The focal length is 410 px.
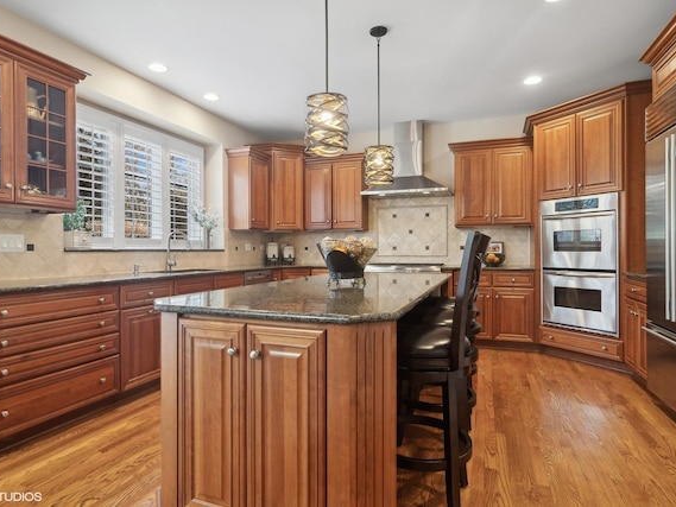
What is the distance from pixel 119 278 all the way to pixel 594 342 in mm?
4132

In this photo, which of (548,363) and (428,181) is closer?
(548,363)

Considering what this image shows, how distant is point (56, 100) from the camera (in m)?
2.72

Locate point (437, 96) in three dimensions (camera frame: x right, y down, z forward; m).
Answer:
(1.07, -1.68, 4.41)

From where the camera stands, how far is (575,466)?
211 centimetres

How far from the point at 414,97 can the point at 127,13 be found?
283cm

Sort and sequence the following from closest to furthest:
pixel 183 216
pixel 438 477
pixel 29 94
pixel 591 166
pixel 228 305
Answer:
pixel 228 305
pixel 438 477
pixel 29 94
pixel 591 166
pixel 183 216

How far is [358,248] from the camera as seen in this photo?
225 cm

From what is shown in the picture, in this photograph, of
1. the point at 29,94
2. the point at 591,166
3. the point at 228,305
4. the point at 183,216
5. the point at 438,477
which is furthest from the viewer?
the point at 183,216

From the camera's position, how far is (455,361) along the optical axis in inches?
62.3

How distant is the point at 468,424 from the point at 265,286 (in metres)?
1.38

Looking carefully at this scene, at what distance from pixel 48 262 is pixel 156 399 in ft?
4.29

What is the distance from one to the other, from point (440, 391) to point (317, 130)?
2.23 meters

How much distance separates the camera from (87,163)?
3473 millimetres

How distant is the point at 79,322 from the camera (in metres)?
2.58

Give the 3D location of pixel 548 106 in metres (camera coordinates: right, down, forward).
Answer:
(2.40, -1.69, 4.75)

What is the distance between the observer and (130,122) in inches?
153

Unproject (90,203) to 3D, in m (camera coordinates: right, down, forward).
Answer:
(-2.18, -0.44, 3.52)

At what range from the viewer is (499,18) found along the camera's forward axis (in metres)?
2.91

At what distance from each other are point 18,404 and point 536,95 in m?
5.14

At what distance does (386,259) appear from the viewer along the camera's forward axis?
558cm

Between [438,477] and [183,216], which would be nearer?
[438,477]

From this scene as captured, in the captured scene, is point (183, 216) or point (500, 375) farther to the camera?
point (183, 216)
